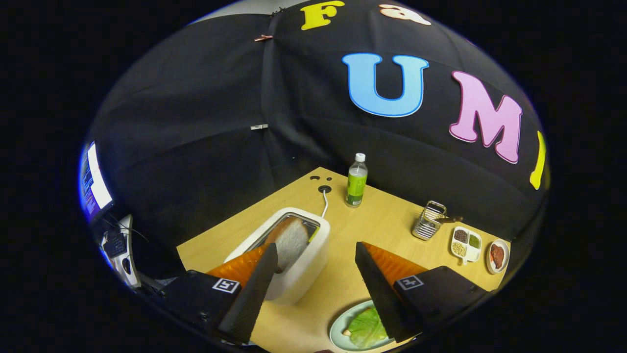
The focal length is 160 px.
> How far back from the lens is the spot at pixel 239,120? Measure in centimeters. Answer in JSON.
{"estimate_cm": 70.5}
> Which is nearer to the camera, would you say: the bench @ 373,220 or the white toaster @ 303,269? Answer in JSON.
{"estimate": "white toaster"}
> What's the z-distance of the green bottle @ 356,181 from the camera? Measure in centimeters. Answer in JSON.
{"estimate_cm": 49.7}
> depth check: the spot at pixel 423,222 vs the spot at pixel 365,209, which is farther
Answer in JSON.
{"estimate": "spot at pixel 365,209"}
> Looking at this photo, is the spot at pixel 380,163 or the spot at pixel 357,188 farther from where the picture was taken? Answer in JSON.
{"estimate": "spot at pixel 380,163"}
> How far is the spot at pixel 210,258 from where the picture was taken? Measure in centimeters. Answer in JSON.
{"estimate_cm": 34.3}
